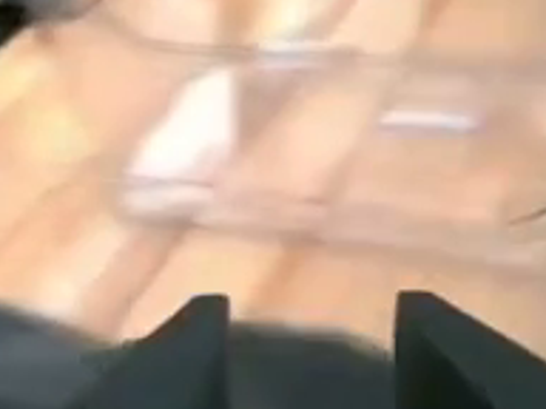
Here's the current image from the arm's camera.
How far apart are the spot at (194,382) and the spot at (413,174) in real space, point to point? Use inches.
12.1 in.
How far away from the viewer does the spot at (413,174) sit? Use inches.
14.9 in.
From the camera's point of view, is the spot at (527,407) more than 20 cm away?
No.
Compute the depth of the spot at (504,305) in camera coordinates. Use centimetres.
31.2 cm.
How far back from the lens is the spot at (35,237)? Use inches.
14.7 in.
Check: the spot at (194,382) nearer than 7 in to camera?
Yes.
